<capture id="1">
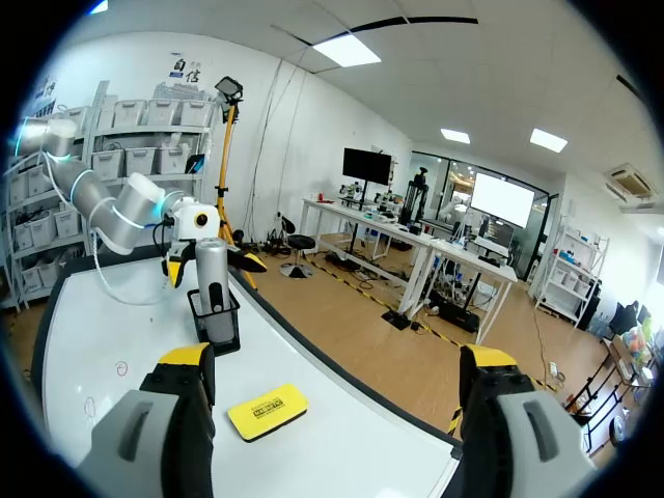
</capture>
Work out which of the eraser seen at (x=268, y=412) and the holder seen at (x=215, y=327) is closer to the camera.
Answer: the eraser
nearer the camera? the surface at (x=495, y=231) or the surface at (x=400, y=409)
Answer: the surface at (x=400, y=409)
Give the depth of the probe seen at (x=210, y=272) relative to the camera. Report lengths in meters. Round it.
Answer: 0.3 m
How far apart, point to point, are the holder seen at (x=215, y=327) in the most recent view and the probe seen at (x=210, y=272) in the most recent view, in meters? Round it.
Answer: 0.1 m
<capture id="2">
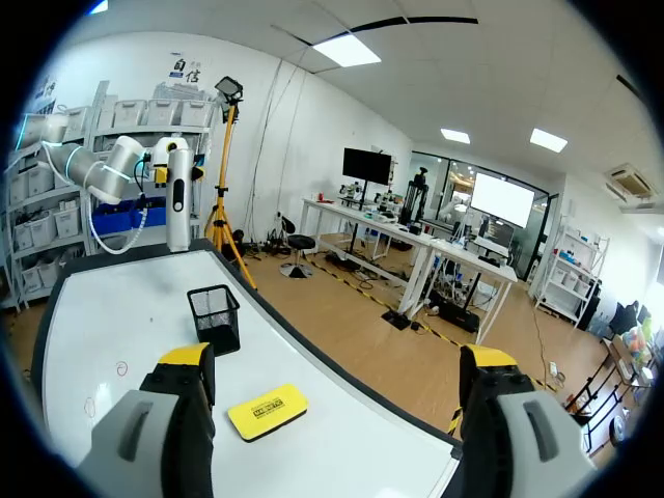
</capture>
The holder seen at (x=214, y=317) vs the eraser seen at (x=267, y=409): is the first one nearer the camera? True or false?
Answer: false
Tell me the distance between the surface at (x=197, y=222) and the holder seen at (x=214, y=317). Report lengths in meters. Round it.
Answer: 1.8 m
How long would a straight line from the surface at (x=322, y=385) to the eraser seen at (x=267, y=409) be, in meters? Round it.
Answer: 0.1 m
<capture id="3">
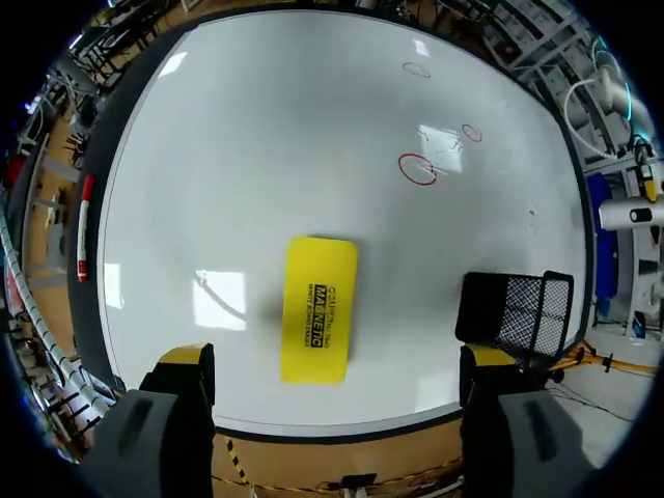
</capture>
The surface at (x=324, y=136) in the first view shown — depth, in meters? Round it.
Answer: 3.1 m
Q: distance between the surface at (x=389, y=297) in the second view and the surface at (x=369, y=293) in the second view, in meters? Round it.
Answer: 0.2 m
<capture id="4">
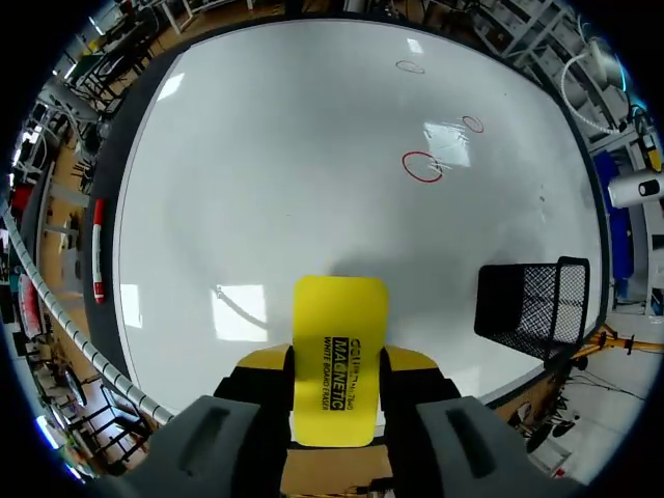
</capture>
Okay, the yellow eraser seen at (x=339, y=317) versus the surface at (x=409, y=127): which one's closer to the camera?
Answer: the yellow eraser seen at (x=339, y=317)
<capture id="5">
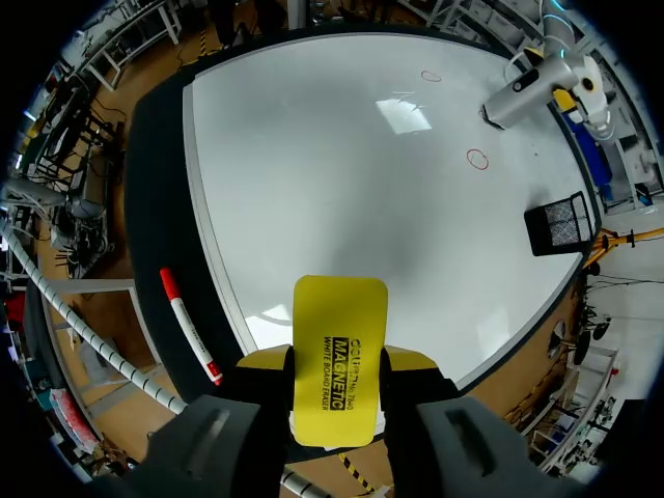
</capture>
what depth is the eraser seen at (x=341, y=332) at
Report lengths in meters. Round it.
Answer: 0.1 m
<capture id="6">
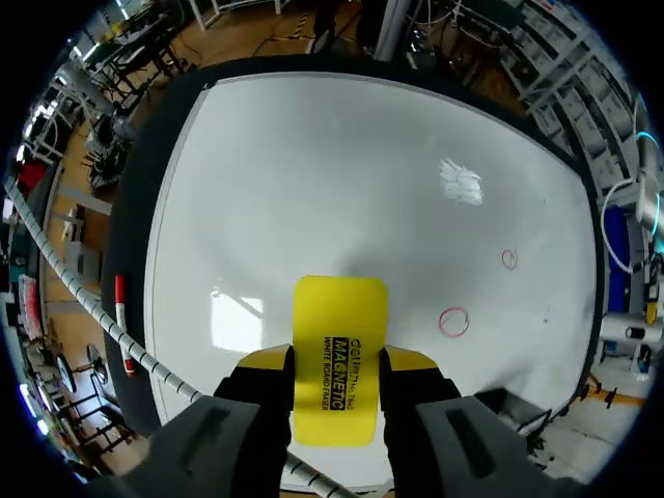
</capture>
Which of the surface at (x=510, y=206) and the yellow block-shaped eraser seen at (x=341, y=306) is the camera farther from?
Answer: the surface at (x=510, y=206)
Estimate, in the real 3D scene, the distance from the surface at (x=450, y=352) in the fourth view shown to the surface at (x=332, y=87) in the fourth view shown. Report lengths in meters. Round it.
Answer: 0.3 m
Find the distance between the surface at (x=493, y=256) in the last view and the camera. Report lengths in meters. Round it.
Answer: 0.2 m
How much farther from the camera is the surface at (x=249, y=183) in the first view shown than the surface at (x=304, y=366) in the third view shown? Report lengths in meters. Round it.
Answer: 2.3 m
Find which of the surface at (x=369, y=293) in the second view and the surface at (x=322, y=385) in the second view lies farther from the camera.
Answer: the surface at (x=369, y=293) in the second view
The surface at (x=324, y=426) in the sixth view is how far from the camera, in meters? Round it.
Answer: 0.1 m
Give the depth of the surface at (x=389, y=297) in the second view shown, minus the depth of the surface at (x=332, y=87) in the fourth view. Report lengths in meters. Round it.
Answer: 2.1 m
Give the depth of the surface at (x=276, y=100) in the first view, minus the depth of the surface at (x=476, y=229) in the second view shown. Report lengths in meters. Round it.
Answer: -0.4 m
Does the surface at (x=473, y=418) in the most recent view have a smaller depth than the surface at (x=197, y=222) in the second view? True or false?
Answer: true
